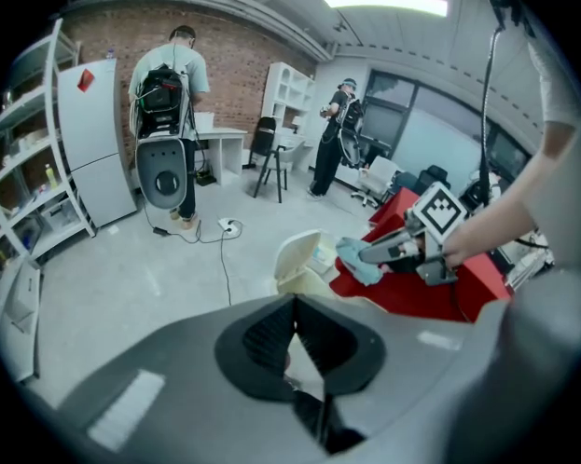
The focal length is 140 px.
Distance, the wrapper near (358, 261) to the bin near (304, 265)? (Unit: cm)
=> 38.0cm
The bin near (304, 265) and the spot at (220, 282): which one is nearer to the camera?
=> the bin near (304, 265)
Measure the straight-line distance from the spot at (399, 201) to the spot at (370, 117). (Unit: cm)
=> 308.6cm
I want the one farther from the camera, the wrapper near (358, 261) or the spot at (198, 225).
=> the spot at (198, 225)
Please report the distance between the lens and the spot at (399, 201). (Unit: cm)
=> 42.6cm
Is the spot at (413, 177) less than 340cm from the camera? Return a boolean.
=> true
